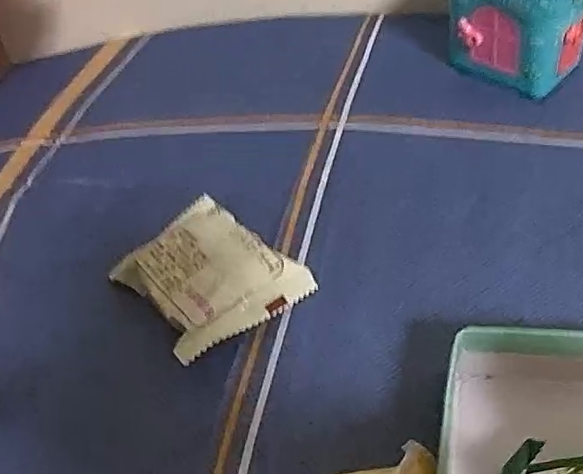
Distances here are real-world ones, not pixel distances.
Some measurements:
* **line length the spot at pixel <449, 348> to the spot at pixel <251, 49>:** 27.8 cm
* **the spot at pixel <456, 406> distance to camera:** 17.8 cm
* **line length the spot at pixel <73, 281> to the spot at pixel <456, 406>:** 19.8 cm
